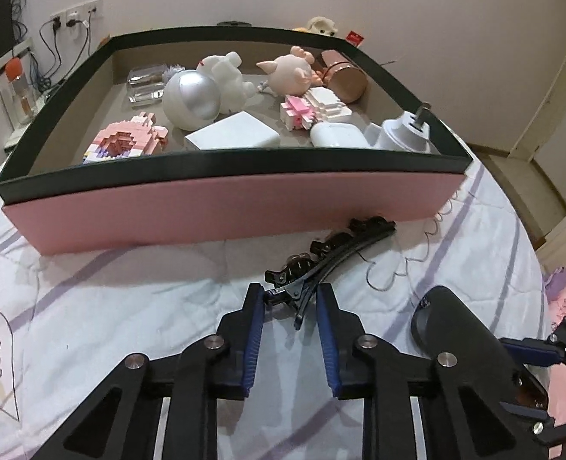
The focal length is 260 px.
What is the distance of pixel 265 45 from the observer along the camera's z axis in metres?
0.250

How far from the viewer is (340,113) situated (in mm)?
195

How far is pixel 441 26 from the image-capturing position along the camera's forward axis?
90.7cm

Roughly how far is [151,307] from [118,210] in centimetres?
4.8

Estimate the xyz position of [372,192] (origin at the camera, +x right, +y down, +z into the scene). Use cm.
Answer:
(4.9, -2.0, 13.7)

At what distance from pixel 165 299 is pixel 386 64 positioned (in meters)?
1.459

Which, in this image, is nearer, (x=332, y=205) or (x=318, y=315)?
(x=318, y=315)

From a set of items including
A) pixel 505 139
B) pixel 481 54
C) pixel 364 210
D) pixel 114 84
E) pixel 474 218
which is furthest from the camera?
pixel 505 139

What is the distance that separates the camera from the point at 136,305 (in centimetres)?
11.1

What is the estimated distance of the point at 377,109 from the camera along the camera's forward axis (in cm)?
22.9

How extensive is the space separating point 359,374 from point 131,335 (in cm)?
10.0

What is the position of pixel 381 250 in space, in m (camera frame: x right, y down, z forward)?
(0.061, 0.013, 0.155)

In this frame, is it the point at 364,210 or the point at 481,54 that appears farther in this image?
the point at 481,54

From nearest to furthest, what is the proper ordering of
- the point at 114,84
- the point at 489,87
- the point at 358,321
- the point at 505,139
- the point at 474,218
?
the point at 358,321, the point at 474,218, the point at 114,84, the point at 489,87, the point at 505,139

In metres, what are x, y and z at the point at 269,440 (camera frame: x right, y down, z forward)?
(-0.006, 0.090, 0.087)

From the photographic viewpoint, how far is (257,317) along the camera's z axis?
0.099m

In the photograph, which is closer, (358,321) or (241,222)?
(358,321)

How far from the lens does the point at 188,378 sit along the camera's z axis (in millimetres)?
62

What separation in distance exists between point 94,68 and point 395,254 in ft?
0.979

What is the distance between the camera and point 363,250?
15.3 cm

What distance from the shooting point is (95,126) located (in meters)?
0.176

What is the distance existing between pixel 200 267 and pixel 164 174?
5.3 cm

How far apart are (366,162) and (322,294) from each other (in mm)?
65
